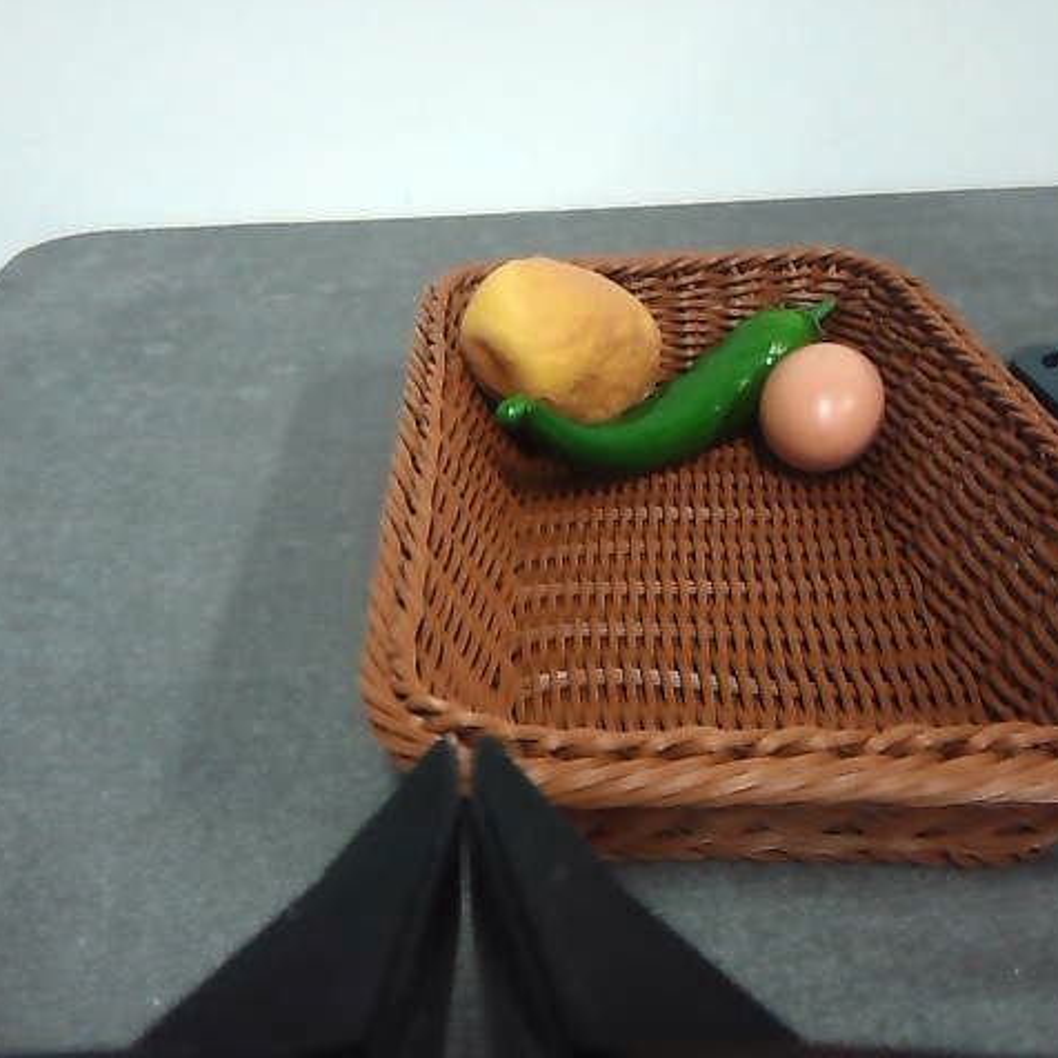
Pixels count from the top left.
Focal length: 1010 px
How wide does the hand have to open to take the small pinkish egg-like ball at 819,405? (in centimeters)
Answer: 4.7 centimeters
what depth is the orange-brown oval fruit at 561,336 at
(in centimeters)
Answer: 34.8 centimeters
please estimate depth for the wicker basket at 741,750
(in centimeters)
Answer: 19.6 centimeters
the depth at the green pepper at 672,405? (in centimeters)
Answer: 37.9 centimeters
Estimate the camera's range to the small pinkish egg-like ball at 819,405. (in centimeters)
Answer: 35.7 centimeters
